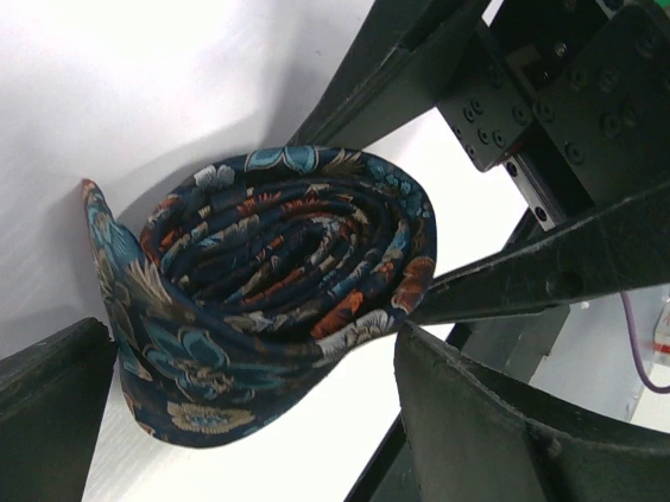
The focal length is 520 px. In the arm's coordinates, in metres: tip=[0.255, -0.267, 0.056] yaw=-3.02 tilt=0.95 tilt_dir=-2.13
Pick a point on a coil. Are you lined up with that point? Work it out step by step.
Coil: pixel (280, 259)
Where the gripper would land if lowered vertically: (250, 327)
Offset right in the picture ~ 0.029 m
Offset up in the picture ~ 0.014 m
Picture right, in the arm's axes = (cos(yaw), sin(yaw)) = (cos(-3.02), sin(-3.02)) = (-0.993, -0.121)
Picture up, in the arm's axes = (-sin(yaw), cos(yaw)) = (0.121, -0.993)
Move = offset right * picture right + offset up * picture up = 0.029 * (-0.993, -0.121) + 0.014 * (0.121, -0.993) = (-0.027, -0.017) m
New position = tip + move = (0.255, -0.267) + (-0.027, -0.017) = (0.228, -0.284) m
Distance to move = sqrt((-0.027)**2 + (-0.017)**2) = 0.032 m
Lined up (within 0.02 m)? 0.032 >= 0.02, so no
